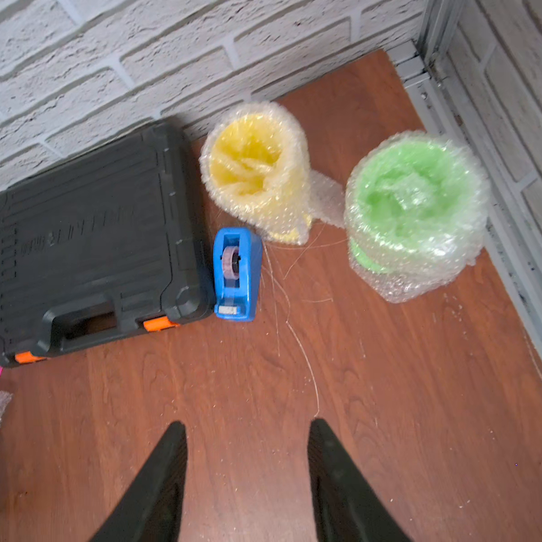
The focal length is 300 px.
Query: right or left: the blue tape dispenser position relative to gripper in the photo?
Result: Left.
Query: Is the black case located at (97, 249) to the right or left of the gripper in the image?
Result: Left.
